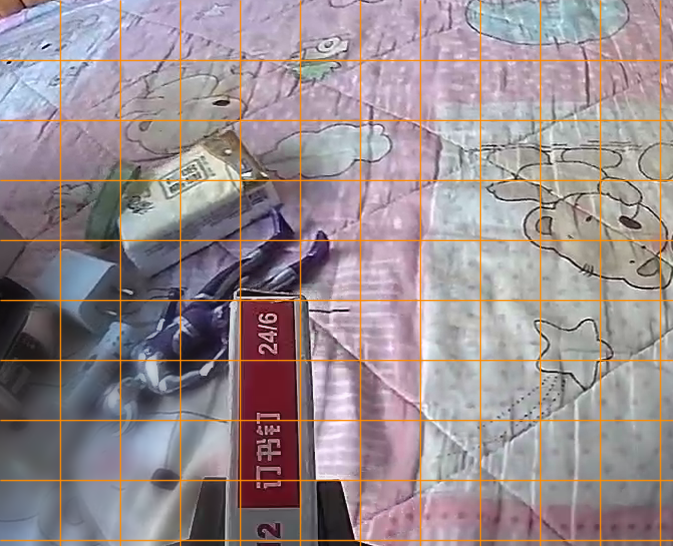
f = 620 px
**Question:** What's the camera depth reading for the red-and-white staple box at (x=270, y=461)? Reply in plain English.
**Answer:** From where the picture was taken, the red-and-white staple box at (x=270, y=461) is about 9.6 centimeters away.

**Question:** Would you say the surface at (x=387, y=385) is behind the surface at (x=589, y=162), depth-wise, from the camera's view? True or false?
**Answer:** False.

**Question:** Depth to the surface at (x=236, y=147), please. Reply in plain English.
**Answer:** From the viewpoint of this photo, the surface at (x=236, y=147) is 29.8 centimeters away.

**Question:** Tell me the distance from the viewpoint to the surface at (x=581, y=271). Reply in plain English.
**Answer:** In this image, the depth of the surface at (x=581, y=271) is roughly 23.2 centimeters.

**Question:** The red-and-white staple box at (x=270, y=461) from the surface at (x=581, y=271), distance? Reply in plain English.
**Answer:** The estimated distance from the surface at (x=581, y=271) to the red-and-white staple box at (x=270, y=461) is 17.7 centimeters.

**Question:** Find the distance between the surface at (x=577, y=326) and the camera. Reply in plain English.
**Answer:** Relative to the camera, the surface at (x=577, y=326) sits at a depth of 21.7 centimeters.

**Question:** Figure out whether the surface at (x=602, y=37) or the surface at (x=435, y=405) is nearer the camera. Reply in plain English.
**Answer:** The surface at (x=435, y=405) and the surface at (x=602, y=37) differ in depth, and the closer of them is the surface at (x=435, y=405).

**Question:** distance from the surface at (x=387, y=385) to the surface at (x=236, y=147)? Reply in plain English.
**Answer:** The real-world distance between the surface at (x=387, y=385) and the surface at (x=236, y=147) is approximately 14.5 centimeters.

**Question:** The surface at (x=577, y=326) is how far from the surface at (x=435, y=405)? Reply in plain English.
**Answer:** A straight line from the surface at (x=435, y=405) to the surface at (x=577, y=326) would be 6.1 centimeters long.

